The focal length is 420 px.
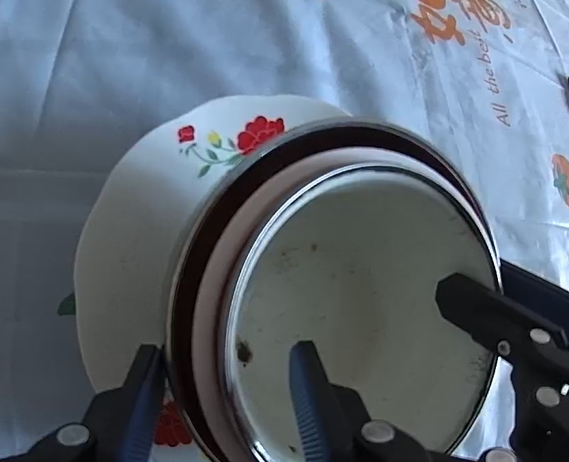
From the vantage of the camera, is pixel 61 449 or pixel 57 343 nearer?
pixel 61 449

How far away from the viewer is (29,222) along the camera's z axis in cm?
17.6

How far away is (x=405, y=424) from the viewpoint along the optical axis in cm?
14.4

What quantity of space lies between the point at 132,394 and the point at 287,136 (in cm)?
8.2

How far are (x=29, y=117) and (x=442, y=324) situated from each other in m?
0.224

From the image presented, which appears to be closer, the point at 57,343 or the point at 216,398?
the point at 216,398

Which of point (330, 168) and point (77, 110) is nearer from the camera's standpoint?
point (330, 168)

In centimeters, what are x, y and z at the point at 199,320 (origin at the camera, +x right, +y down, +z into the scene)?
(-2.1, 2.2, 10.2)

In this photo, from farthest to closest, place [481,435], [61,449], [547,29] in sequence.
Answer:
[547,29], [481,435], [61,449]

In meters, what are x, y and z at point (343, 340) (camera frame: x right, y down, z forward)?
(0.025, 0.044, 0.165)

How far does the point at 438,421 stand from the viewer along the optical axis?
0.138 metres

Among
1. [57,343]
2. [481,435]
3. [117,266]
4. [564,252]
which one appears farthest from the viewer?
[564,252]

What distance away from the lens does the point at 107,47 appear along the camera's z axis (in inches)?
8.38

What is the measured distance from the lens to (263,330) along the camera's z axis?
0.498 feet

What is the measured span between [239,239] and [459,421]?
0.346ft

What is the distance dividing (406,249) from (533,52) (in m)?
0.383

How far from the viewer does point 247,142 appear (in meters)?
0.187

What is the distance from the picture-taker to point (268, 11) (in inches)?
10.11

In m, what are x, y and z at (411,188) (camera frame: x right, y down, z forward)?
(0.045, -0.015, 0.141)

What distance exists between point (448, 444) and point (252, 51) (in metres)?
0.233

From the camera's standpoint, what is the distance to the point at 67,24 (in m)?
0.208

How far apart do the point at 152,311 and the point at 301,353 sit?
0.209 feet

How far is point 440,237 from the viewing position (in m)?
0.150
